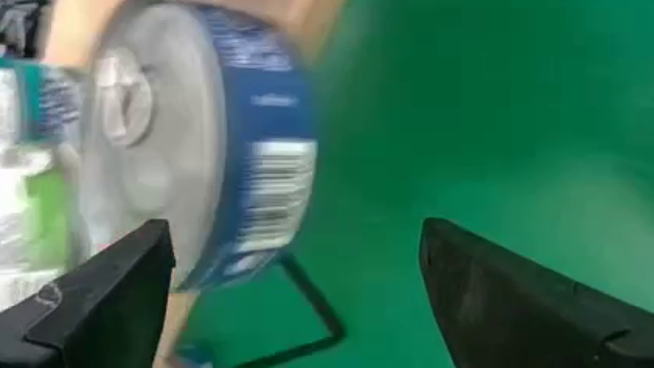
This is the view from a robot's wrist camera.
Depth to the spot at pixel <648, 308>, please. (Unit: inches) 8.6 in.
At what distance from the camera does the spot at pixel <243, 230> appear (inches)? 5.1 in.
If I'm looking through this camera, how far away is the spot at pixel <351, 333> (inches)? 12.7 in.
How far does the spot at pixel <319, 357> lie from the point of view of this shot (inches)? 13.5 in.
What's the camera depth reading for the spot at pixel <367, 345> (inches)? 12.4 in.
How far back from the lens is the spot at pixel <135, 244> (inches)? 3.5 in.
